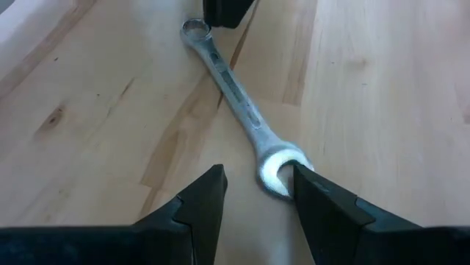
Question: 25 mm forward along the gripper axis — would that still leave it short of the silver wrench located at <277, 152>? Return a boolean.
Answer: False

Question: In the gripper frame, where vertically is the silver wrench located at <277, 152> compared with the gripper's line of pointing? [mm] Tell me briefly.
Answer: A correction of 7 mm up.

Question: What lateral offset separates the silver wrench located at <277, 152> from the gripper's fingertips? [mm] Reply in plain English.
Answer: 10 mm to the right to line up with the silver wrench located at <277, 152>.

